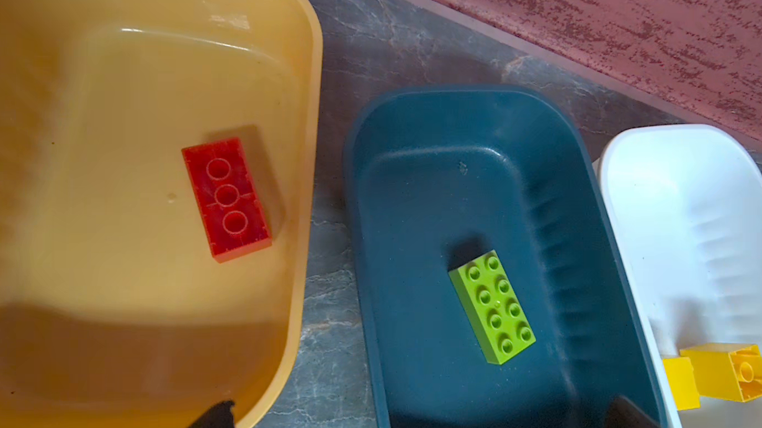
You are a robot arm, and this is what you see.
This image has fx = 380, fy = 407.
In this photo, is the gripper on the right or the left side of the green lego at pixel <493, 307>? left
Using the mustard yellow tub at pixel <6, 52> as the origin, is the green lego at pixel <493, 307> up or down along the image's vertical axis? down
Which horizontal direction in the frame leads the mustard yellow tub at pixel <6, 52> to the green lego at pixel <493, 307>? right
